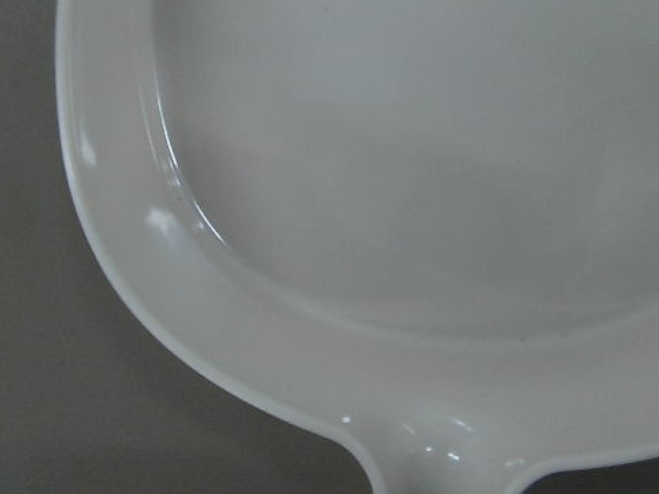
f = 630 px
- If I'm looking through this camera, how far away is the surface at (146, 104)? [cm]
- Depth: 20.5 centimeters.
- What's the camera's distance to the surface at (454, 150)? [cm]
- I'd say 20.2 centimeters.
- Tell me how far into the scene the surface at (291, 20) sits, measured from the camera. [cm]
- Around 20.1 centimeters.
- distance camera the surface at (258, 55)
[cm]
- 20.3 centimeters or so.
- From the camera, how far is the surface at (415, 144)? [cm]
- The camera is 20.3 centimeters from the surface at (415, 144).
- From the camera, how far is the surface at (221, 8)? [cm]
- About 20.1 centimeters from the camera.
